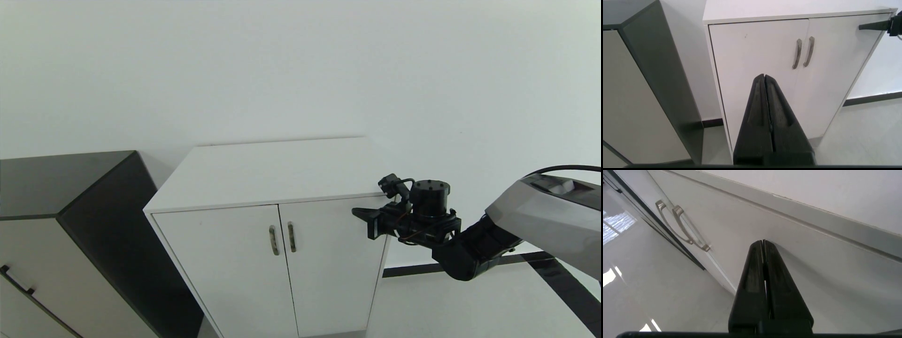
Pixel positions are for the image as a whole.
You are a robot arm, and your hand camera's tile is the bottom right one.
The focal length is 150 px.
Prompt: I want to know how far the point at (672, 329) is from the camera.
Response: Somewhere near 91.5 cm.

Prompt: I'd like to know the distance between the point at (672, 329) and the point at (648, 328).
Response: Just about 18.1 cm.

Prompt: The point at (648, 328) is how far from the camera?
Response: Close to 95.9 cm.

